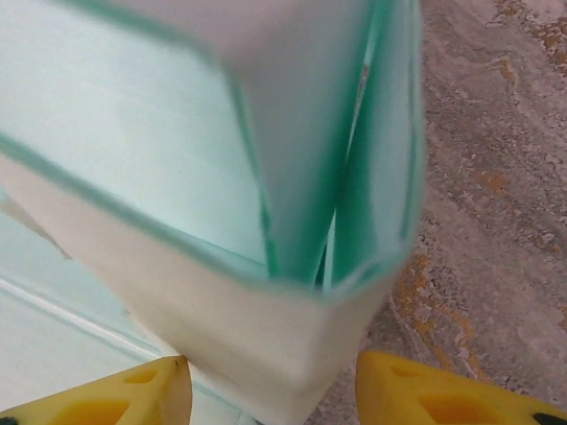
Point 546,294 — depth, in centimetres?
approx. 13.0 cm
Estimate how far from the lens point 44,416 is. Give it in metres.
approx. 0.064 m
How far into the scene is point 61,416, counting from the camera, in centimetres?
approx. 6.5 cm
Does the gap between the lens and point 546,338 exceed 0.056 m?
yes
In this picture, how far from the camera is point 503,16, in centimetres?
approx. 14.5 cm
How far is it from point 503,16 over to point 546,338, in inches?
approx. 4.3 in
